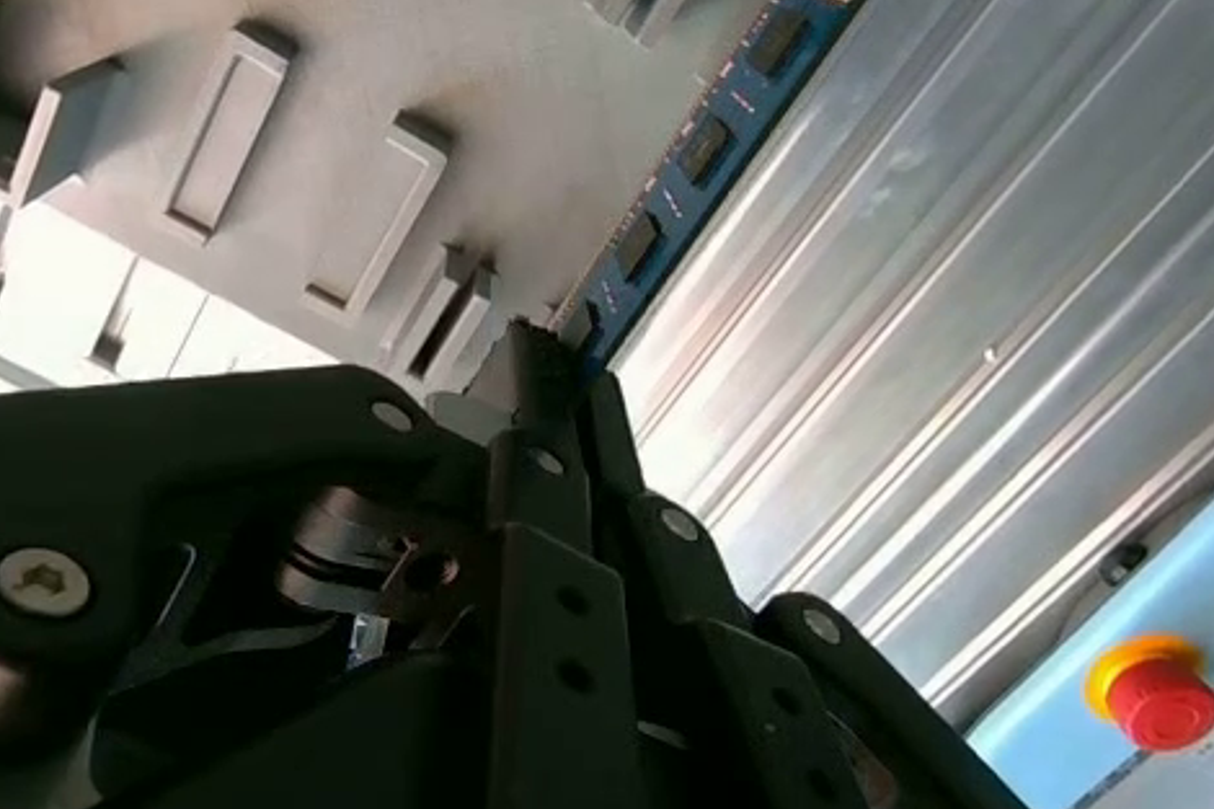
Q: Moving sideways, through which edge could the red stop button at pixel (1158,693) leave the frame only after the longer trip: left or right?
A: left
Q: Reading the image from right to left, which do you come to first, the red stop button at pixel (1158,693) or the ram?
A: the red stop button
Q: Starting a slow upward pan at the bottom of the picture, which would a viewer see before the other: the red stop button at pixel (1158,693) or the ram?
A: the red stop button
